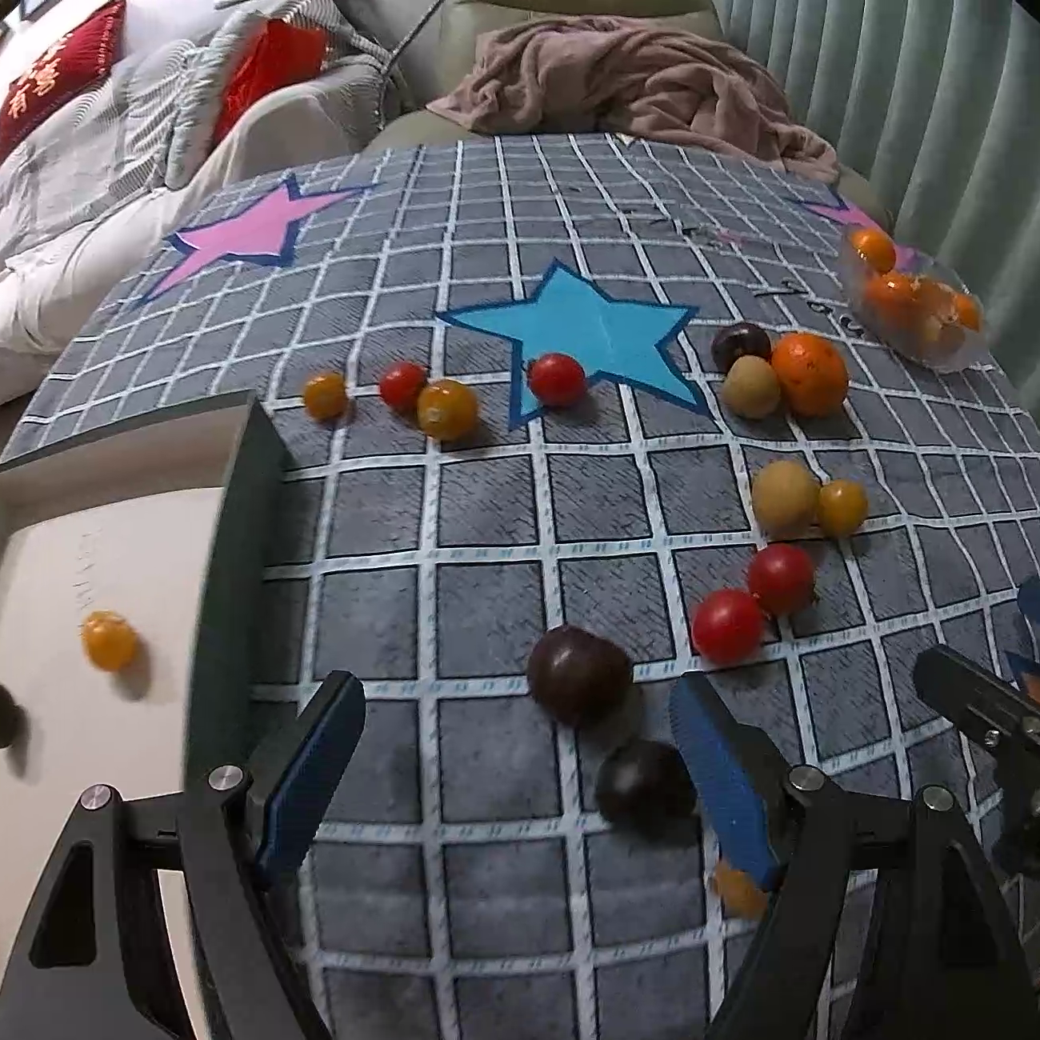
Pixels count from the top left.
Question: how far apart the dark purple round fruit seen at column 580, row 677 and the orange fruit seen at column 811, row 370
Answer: 16.0 cm

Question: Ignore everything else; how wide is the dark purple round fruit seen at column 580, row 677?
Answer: 2.8 cm

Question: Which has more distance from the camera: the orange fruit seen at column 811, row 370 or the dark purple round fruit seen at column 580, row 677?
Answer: The orange fruit

